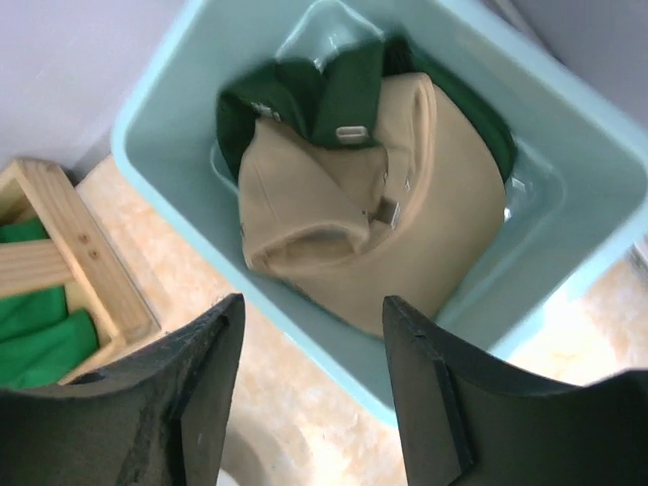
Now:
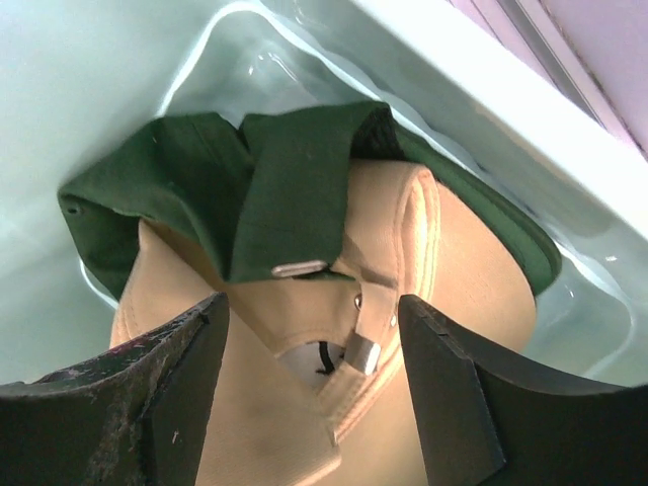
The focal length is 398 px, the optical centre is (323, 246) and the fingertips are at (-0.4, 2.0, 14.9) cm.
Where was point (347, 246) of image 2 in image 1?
[380, 127]
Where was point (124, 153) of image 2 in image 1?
[256, 73]
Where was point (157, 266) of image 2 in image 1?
[267, 136]
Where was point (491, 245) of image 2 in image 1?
[470, 132]
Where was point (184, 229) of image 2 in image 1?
[287, 111]
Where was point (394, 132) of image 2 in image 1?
[409, 55]
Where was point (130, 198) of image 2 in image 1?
[259, 92]
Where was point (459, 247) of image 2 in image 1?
[449, 131]
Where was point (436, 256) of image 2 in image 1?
[435, 136]
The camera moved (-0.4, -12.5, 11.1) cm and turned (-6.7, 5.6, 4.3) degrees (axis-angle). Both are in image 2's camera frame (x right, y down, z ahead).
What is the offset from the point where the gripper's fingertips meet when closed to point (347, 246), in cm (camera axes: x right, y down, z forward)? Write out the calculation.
Match in image 1: (380, 127)
Lens distortion: small
With the camera's turn undone = (380, 127) rotated by (6.7, -5.6, -4.3) degrees = (331, 73)
Parallax in y = 73 - 246 = -173 px
Pixels from centre = 73 - 246 = -173 px
Depth = (focal length * move down - pixels from centre * move ahead) / parallax = (398 * (-12.5) - (-173) * 11.1) / (-173) = (-4975 - (-1920.3)) / (-173) = -3054.7 / (-173) = 17.7 cm
Right of the camera = (x - centre x) * depth / focal length = (347 - 323) * 17.7 / 398 = 1.1 cm
Down from the camera = (y - centre y) * depth / focal length = (246 - 246) * 17.7 / 398 = 0.0 cm
From the fingertips = (right, down, depth) - fingertips = (1.1, 0.0, 17.7) - (-0.4, 2.0, 14.9) = (1.5, -2.0, 2.8) cm
Is that point where the fingertips would close? no
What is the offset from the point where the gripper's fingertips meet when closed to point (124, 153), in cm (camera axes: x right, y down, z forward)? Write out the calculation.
Match in image 1: (256, 73)
Lens distortion: small
With the camera's turn undone = (256, 73) rotated by (6.7, -5.6, -4.3) degrees = (194, 17)
Parallax in y = 17 - 153 = -136 px
Pixels from centre = 17 - 246 = -229 px
Depth = (focal length * move down - pixels from centre * move ahead) / parallax = (398 * (-12.5) - (-229) * 11.1) / (-136) = (-4975 - (-2541.9)) / (-136) = -2433.1 / (-136) = 17.9 cm
Right of the camera ~ -9.1 cm
Down from the camera ~ -4.2 cm
From the fingertips = (right, down, depth) - fingertips = (-9.1, -4.2, 17.9) - (-0.4, 2.0, 14.9) = (-8.7, -6.2, 3.0) cm
Is that point where the fingertips would close? no
